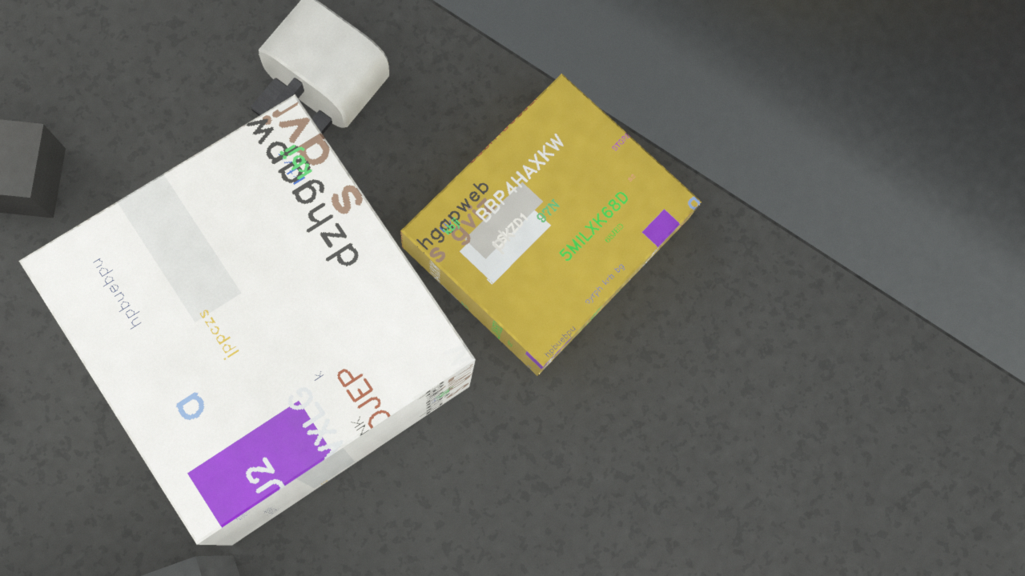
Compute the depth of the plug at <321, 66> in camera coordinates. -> Approximately 0.467 m.
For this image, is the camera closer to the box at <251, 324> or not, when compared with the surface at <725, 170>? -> yes
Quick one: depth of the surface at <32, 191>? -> Somewhere near 0.455 m.
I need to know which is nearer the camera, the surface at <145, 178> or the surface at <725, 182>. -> The surface at <145, 178>.
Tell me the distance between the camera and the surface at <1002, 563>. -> Its depth is about 0.477 m.
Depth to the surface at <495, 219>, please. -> About 0.464 m from the camera.
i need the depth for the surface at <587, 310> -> The camera is 0.459 m from the surface at <587, 310>.
